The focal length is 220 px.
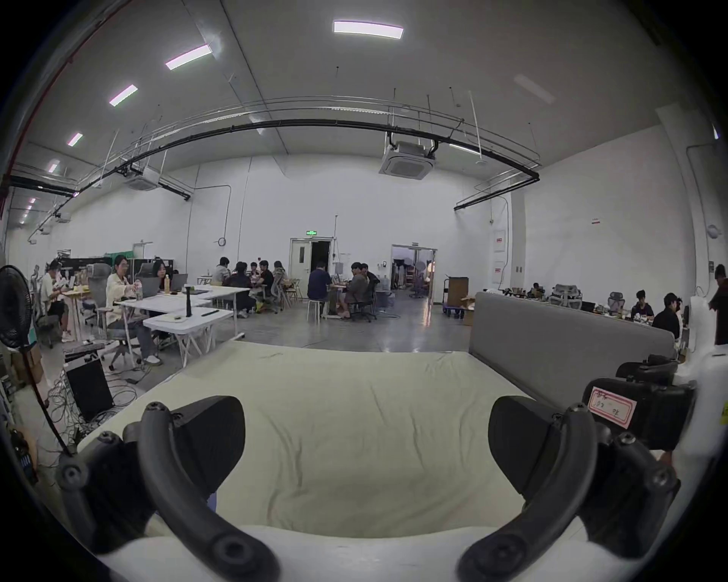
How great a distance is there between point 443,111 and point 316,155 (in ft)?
15.582

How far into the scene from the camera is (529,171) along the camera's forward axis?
3502 millimetres

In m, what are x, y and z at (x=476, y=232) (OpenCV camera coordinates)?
(4.420, -2.328, 7.626)

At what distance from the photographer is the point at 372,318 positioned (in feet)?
16.764

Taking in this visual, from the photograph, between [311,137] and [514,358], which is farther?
[311,137]

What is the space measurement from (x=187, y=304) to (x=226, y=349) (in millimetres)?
426

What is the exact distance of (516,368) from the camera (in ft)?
3.413

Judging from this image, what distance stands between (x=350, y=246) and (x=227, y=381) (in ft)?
21.776

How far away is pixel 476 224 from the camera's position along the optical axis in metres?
7.588

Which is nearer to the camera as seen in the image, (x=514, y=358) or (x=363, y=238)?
(x=514, y=358)

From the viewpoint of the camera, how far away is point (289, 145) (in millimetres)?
5987

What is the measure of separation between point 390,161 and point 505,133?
3471 mm

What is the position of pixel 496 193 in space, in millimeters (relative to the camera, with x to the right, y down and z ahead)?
(3907, -2909, 5169)

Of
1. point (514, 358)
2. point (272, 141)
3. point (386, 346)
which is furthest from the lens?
point (272, 141)

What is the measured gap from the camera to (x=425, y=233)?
24.487 feet

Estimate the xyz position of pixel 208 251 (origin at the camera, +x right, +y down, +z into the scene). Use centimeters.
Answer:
(-584.5, -152.7, 667.9)

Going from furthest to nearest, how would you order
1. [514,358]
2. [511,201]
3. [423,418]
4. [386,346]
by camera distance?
[511,201] → [386,346] → [514,358] → [423,418]

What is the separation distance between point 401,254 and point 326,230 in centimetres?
283.2

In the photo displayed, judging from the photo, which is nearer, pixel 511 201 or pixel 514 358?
pixel 514 358

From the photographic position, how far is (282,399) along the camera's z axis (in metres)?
0.882

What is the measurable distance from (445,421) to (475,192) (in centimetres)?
906.0

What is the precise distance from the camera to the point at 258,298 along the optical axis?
462.4 cm

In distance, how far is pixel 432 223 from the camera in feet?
24.416
